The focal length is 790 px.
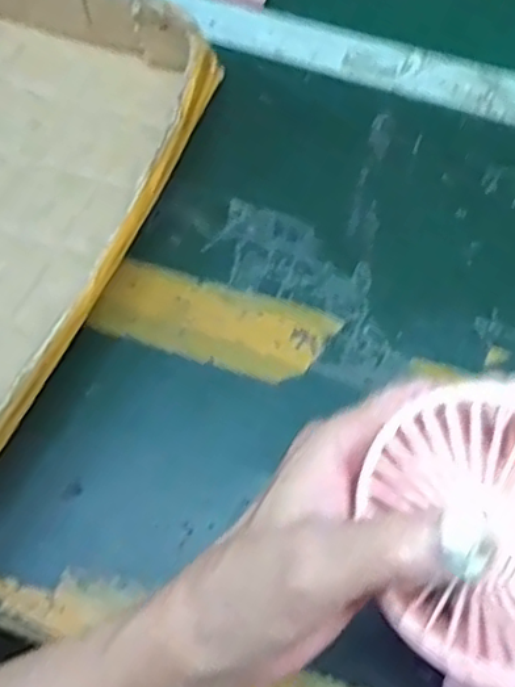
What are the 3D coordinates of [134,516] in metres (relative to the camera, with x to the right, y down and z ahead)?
(-0.064, 0.091, 0.472)

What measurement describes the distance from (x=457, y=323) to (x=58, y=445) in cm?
24.2

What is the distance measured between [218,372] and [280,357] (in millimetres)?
38

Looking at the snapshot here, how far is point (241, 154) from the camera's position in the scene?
0.549 metres

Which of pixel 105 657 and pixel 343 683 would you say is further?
pixel 343 683

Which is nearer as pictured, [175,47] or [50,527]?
[50,527]

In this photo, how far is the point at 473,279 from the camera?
1.604 feet

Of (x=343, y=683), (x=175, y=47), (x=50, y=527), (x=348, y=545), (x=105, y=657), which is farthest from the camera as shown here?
(x=175, y=47)

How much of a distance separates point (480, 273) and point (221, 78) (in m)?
0.235

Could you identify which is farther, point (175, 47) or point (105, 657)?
point (175, 47)

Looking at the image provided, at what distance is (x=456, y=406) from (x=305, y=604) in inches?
2.88

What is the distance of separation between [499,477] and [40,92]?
0.490 metres

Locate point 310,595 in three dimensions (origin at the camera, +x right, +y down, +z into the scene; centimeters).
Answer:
(1.7, 7.2, 24.8)

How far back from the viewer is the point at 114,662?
293mm

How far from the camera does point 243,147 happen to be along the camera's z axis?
551mm

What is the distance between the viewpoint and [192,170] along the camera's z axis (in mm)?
549

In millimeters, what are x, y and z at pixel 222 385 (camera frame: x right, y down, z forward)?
(-19, 22, 488)

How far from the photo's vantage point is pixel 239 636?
269 mm

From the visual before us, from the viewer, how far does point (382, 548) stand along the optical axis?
0.240 metres

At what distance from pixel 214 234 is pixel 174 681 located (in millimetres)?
300

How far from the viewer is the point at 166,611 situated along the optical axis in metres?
0.286

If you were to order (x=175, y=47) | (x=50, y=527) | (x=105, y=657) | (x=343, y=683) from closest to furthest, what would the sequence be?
(x=105, y=657) < (x=343, y=683) < (x=50, y=527) < (x=175, y=47)

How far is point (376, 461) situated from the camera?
0.263 metres
